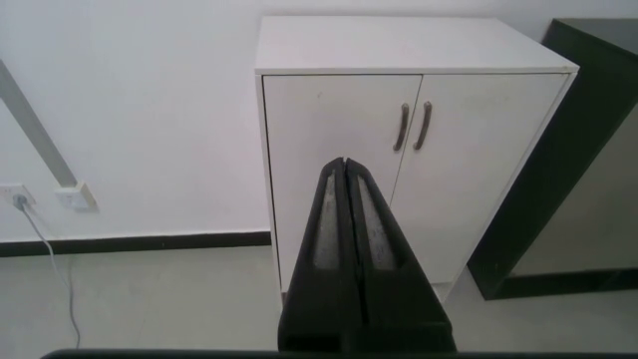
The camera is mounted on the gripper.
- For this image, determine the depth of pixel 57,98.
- 738 mm
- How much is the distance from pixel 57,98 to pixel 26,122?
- 100 mm
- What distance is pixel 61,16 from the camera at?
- 635 mm
